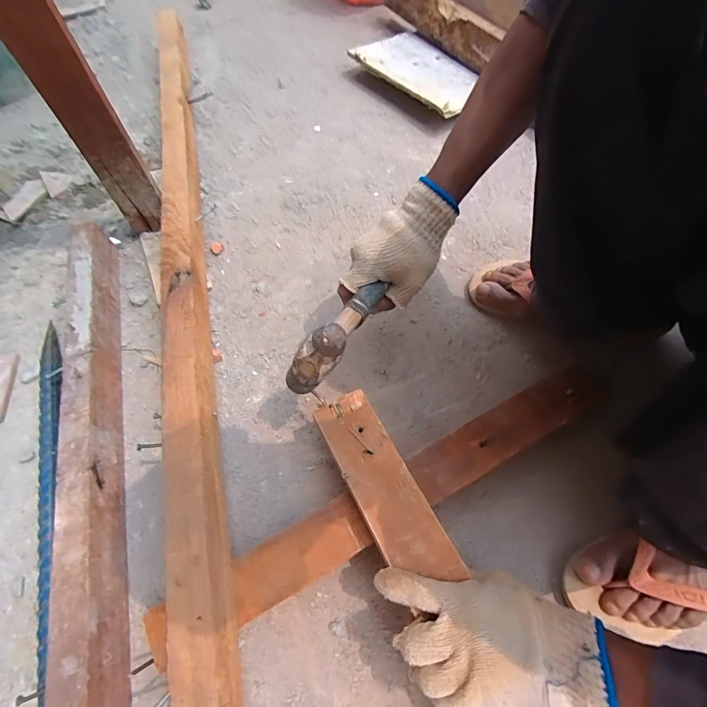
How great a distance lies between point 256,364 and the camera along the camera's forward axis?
51.0cm

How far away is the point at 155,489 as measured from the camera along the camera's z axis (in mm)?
437

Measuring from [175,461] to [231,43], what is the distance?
94.4cm

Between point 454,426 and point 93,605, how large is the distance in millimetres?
395

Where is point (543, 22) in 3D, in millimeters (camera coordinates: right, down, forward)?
(154, -267, 335)

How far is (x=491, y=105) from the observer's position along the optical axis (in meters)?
0.365

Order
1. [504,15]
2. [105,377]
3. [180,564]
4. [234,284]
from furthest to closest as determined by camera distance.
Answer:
[504,15] > [234,284] > [105,377] > [180,564]

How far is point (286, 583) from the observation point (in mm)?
357

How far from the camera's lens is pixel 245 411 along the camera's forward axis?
1.571ft

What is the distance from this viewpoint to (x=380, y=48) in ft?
2.654

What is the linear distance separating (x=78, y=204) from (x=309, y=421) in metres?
0.558

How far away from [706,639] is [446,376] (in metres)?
0.342

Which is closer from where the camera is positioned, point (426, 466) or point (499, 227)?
point (426, 466)

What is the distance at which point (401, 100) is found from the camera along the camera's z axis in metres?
0.738

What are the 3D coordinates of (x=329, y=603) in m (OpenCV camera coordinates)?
(-0.024, 0.248, 0.379)

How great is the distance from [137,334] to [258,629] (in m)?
0.393

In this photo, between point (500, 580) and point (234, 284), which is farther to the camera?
point (234, 284)

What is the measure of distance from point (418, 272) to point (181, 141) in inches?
18.62

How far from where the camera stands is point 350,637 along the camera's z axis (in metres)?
0.366

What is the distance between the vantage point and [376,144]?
72.5 cm

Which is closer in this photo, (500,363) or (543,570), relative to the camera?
(543,570)

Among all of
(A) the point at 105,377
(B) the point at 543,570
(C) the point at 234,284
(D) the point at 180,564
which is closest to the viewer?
(D) the point at 180,564

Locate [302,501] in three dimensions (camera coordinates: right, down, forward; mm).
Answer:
(-55, 162, 424)
